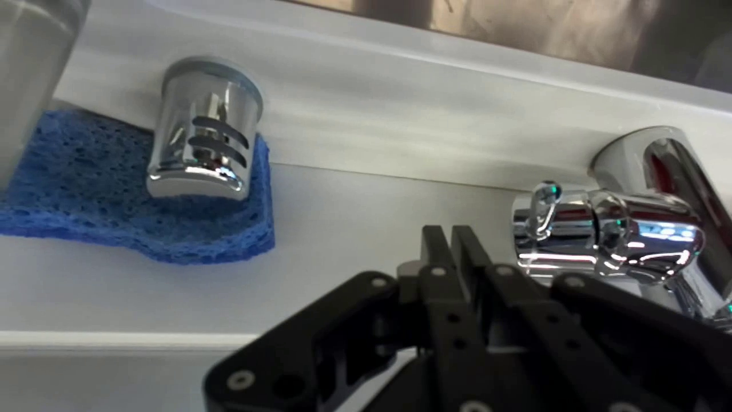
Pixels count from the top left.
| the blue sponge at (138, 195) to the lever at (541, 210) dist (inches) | 7.4 |
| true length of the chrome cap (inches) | 2.3 |
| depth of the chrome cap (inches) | 6.5 |
